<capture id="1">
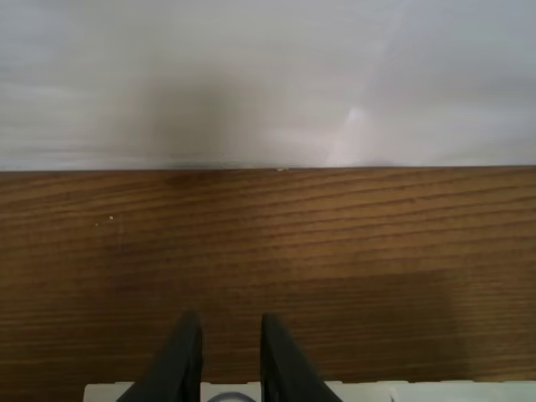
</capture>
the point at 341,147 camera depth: 0.25 m
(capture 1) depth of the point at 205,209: 0.24 m
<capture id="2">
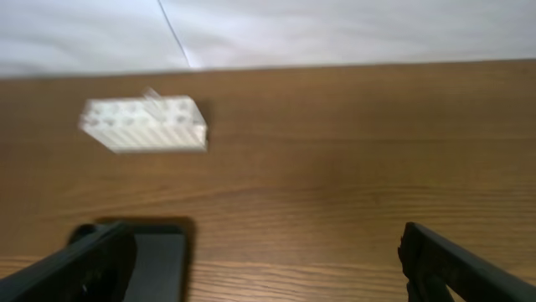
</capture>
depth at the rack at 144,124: 0.43 m
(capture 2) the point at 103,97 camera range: 0.57 m
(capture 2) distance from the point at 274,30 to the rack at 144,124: 0.28 m
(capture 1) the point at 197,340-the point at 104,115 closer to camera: The point at 197,340
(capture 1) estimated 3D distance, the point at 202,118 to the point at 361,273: 0.14 m
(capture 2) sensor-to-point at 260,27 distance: 0.48 m
